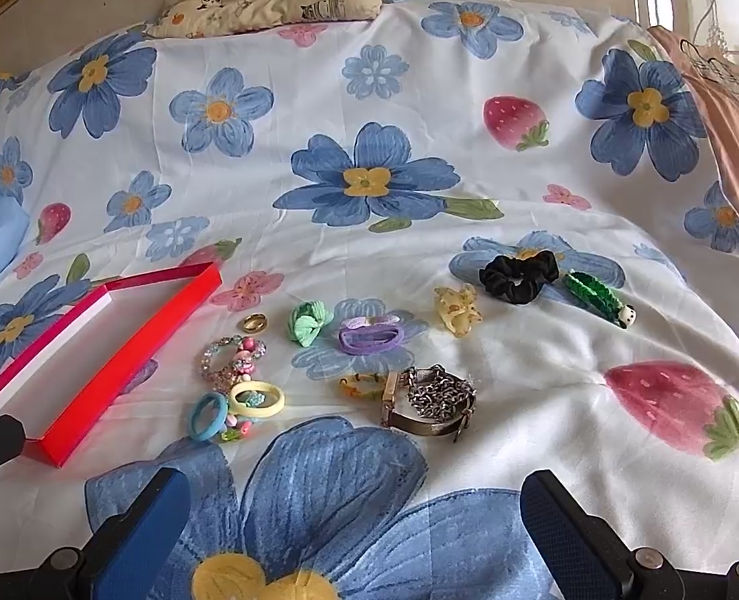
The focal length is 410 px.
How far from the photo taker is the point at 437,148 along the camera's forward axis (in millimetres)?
664

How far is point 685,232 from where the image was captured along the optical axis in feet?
1.60

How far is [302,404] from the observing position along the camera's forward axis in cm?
26.3

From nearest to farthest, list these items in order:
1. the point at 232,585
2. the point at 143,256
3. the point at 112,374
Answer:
1. the point at 232,585
2. the point at 112,374
3. the point at 143,256

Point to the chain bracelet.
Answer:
(431, 404)

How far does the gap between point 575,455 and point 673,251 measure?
0.48 m

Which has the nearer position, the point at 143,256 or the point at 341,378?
the point at 341,378

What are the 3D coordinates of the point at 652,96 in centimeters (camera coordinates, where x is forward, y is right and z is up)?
(53.2, 49.1, 37.4)

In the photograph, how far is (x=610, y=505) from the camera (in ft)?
0.55

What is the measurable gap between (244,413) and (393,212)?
38.7cm

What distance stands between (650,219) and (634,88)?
0.25 meters

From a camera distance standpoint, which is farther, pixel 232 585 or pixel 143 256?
pixel 143 256

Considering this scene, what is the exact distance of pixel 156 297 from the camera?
0.46 m

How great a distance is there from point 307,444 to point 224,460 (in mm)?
50

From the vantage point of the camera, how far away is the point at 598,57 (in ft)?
1.92

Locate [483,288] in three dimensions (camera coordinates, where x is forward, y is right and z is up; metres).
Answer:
(0.365, 0.103, 0.011)

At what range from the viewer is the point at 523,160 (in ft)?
2.08

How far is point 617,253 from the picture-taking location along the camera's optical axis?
1.414 feet
